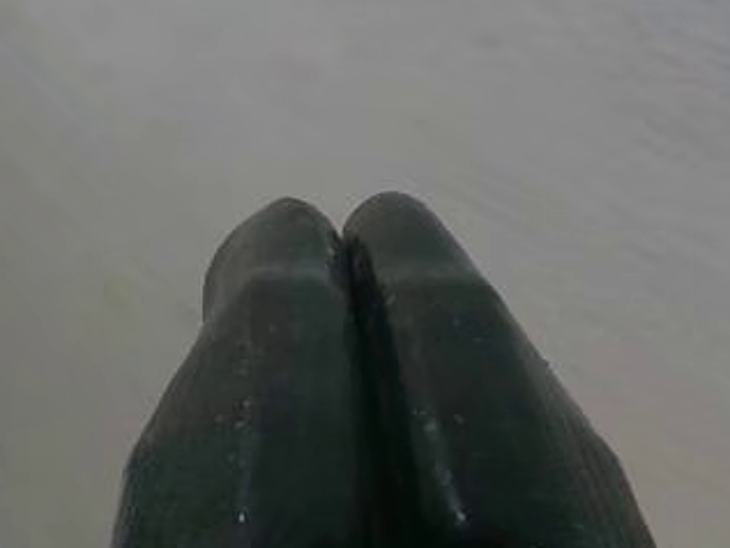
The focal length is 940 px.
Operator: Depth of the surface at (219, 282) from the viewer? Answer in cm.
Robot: 8.2 cm
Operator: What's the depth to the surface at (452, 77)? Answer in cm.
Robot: 23.6 cm
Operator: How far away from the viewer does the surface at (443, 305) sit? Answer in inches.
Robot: 2.9 in
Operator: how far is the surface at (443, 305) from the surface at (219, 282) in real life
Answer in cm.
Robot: 2.0 cm
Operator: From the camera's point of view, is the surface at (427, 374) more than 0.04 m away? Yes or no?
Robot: Yes
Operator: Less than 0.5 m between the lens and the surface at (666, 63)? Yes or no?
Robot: Yes
